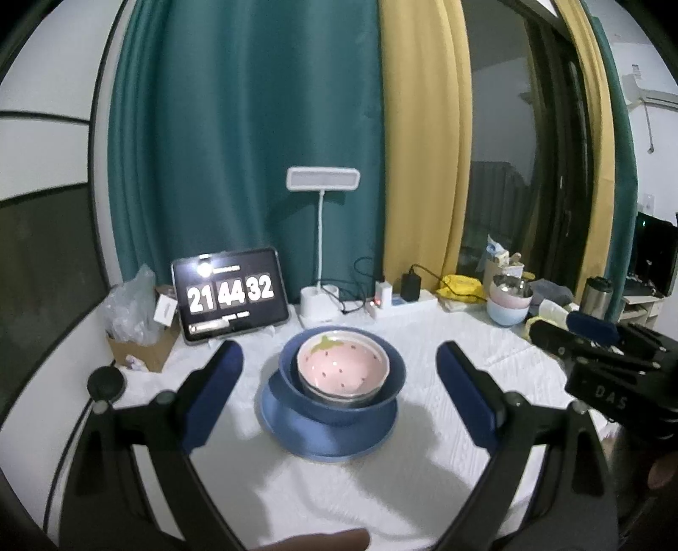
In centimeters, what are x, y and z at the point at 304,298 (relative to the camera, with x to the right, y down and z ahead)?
(-7.6, 5.7, 59.5)

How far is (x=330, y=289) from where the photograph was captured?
2.067 feet

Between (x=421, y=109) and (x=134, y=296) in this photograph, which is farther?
(x=421, y=109)

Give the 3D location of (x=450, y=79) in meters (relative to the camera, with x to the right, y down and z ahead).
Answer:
(0.269, -0.462, 0.445)

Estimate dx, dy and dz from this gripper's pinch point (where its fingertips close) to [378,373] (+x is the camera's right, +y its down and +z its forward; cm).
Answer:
(5.7, 10.0, 20.1)

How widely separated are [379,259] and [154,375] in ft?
2.019

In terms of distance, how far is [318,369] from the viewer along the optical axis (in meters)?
0.364

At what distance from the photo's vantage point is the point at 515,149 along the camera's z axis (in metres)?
1.062

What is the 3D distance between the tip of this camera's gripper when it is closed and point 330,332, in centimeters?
25.5

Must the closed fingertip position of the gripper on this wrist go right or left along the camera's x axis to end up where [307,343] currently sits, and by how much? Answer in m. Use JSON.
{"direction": "left", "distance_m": 0.040}

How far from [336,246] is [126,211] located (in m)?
0.519

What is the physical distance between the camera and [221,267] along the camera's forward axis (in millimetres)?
533

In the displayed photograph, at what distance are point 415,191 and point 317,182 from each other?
0.798 feet

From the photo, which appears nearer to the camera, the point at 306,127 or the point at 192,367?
the point at 192,367

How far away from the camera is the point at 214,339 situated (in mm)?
495

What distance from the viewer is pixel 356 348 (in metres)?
0.378

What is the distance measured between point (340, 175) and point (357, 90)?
0.788 feet

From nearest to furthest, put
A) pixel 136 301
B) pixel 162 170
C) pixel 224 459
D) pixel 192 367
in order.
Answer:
pixel 224 459 → pixel 136 301 → pixel 192 367 → pixel 162 170

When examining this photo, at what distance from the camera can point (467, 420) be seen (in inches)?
2.89

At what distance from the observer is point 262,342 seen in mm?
520

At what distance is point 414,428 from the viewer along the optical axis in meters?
0.321

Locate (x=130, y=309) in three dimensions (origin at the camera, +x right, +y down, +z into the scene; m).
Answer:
(-0.370, 0.063, 0.354)

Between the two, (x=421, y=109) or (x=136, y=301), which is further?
(x=421, y=109)

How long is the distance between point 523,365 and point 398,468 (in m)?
0.347

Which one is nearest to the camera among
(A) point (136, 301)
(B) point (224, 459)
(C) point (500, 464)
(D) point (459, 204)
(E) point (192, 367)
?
(C) point (500, 464)

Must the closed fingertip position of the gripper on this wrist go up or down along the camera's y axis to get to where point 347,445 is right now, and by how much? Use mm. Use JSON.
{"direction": "down", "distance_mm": 192}

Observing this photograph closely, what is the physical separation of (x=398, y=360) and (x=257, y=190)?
0.479 metres
